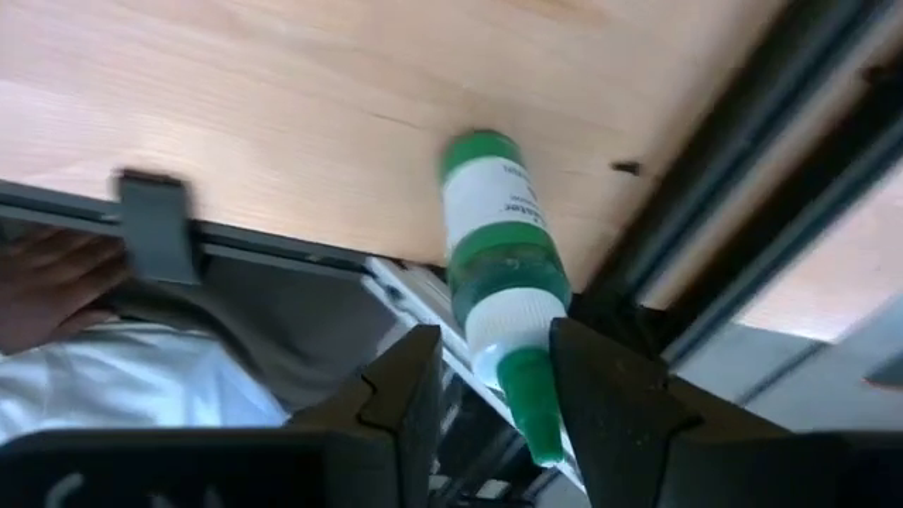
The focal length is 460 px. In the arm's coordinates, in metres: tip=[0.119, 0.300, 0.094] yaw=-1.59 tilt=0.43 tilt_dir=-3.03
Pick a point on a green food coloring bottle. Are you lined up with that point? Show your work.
Green food coloring bottle: pixel (493, 242)
Going straight down, the gripper lands at: (492, 297)
Error right in the image ≈ 0.003 m
Error up in the image ≈ 0.000 m
Image right, in the arm's axes = (cos(yaw), sin(yaw)) = (cos(-1.59), sin(-1.59)) = (-0.019, -1.000)
Image up, in the arm's axes = (-sin(yaw), cos(yaw)) = (1.000, -0.019)
Move = error right × image right + error up × image up = 0.003 × (-0.019, -1.000) + 0.000 × (1.000, -0.019) = (0.000, -0.003) m
Target = tip + move = (0.119, 0.300) + (0.000, -0.003) = (0.119, 0.297) m
Length of the move = √(0.000² + (-0.003)²) = 0.003 m
Lined up (within 0.02 m)? 0.003 < 0.02, so yes
